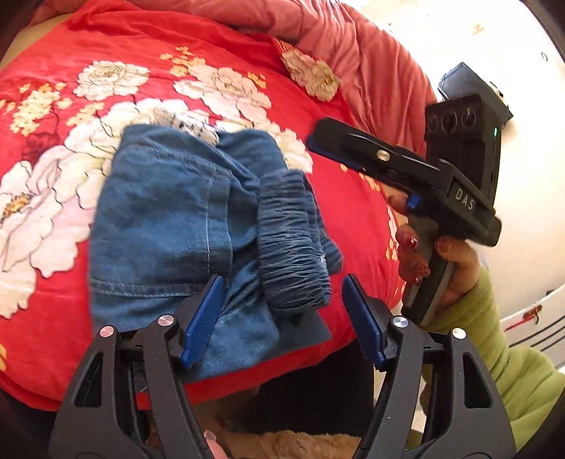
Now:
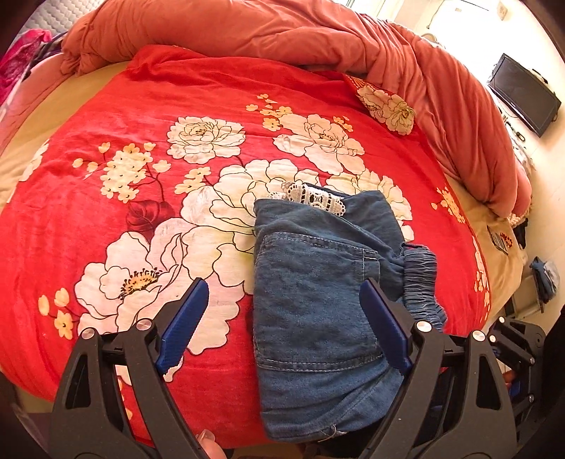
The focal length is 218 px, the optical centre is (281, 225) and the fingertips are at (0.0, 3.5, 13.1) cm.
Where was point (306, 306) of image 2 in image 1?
[131, 217]
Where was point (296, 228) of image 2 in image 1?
[146, 142]
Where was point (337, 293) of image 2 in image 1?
[170, 207]
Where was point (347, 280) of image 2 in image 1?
[186, 194]
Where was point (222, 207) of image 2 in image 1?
[101, 137]
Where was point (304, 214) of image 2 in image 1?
[163, 132]
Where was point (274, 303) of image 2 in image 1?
[102, 213]
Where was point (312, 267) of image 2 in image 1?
[148, 176]
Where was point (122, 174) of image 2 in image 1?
[31, 111]
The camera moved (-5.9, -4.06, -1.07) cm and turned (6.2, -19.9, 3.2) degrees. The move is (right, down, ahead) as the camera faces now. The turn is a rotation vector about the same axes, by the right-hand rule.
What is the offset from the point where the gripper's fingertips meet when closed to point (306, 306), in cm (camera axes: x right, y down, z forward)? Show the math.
Match in image 1: (131, 217)
Lens distortion: too large to triangulate
Depth by eye ≈ 13.7 cm
Right of the camera ≈ 1.6 cm
Down from the camera ≈ 5.4 cm
From the fingertips = (right, down, depth) - fingertips = (1.6, 5.4, 13.7) - (0.0, 3.5, 13.1) = (1.6, 1.9, 0.6) cm
Between the fingers? no
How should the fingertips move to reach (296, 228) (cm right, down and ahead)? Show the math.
Match in image 1: (146, 142)
Lens distortion: too large to triangulate
Depth by eye ≈ 16.9 cm
Right of the camera = (x - centre x) · depth / focal length = (296 - 281) · 16.9 / 218 = 1.2 cm
Down from the camera = (y - centre y) · depth / focal length = (228 - 225) · 16.9 / 218 = 0.2 cm
From the fingertips = (right, down, depth) - fingertips = (1.2, 0.2, 16.9) - (0.0, 3.5, 13.1) = (1.2, -3.3, 3.8) cm
Between the fingers? no
